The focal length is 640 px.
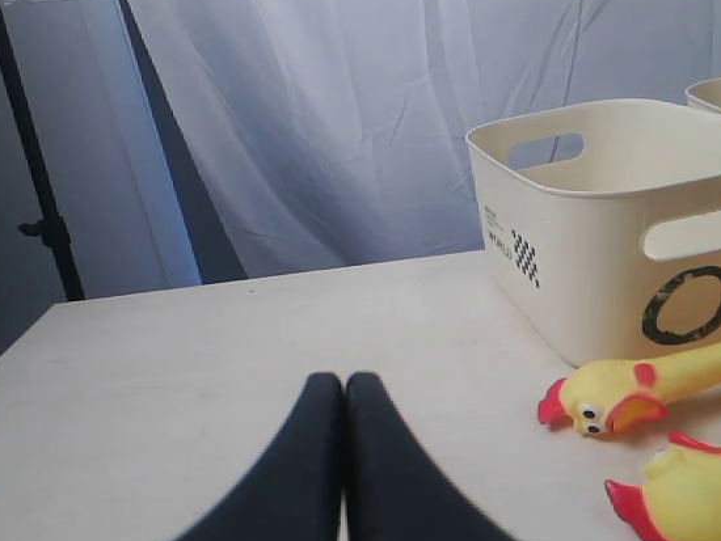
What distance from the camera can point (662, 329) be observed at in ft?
1.441

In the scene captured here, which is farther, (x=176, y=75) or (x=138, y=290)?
(x=138, y=290)

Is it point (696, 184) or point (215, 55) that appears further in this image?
point (215, 55)

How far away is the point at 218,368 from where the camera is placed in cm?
56.5

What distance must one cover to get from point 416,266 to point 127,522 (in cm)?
38.5

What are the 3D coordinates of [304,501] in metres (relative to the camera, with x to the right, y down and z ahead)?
(-0.007, 0.027, 0.076)

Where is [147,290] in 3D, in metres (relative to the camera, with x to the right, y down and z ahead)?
(-0.383, 0.035, 1.153)

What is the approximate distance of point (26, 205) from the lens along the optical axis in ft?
3.375

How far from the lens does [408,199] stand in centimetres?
86.8

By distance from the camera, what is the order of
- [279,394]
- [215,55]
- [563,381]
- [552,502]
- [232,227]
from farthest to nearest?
[232,227] > [215,55] > [279,394] > [563,381] > [552,502]

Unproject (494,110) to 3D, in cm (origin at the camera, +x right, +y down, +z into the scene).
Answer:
(16.6, -19.9, 80.2)

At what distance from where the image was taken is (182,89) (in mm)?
889

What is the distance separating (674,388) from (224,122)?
68.6 cm

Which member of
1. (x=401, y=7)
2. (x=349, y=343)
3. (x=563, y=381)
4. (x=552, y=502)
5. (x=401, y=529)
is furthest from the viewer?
(x=401, y=7)

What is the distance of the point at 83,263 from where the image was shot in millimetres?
1106

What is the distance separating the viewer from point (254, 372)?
1.800 feet

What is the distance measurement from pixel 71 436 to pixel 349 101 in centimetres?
51.0

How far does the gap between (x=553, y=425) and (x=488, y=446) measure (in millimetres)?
47

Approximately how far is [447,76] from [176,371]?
1.556 ft

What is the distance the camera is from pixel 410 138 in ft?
2.718

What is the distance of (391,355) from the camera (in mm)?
541

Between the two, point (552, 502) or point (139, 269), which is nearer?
point (552, 502)
